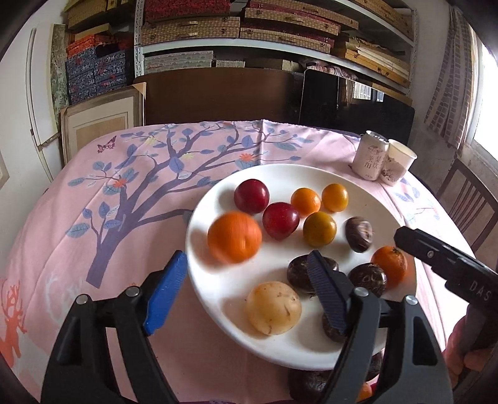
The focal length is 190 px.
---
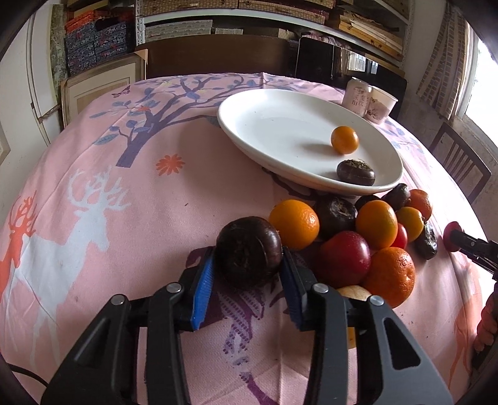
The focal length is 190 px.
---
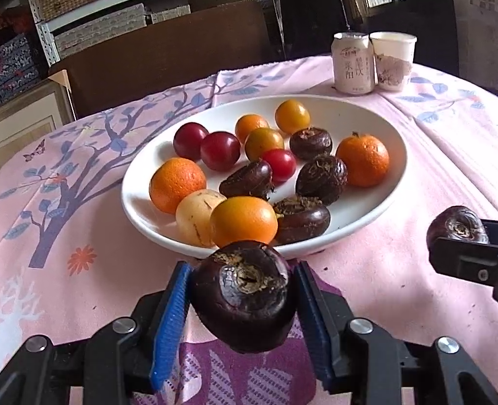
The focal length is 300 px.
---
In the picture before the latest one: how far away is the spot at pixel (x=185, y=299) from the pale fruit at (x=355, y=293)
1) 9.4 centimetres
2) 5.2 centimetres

1

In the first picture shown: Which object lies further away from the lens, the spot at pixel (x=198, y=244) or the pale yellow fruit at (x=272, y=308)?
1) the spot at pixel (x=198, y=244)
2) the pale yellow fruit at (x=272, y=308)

1

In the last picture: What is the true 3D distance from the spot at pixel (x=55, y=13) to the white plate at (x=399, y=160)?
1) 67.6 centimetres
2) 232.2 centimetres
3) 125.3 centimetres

3

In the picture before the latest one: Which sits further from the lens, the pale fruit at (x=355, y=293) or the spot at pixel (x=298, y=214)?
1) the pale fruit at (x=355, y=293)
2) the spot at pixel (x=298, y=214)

2

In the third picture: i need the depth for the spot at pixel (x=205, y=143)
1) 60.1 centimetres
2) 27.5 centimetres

2

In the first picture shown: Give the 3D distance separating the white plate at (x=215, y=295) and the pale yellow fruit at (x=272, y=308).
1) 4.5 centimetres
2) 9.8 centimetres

1

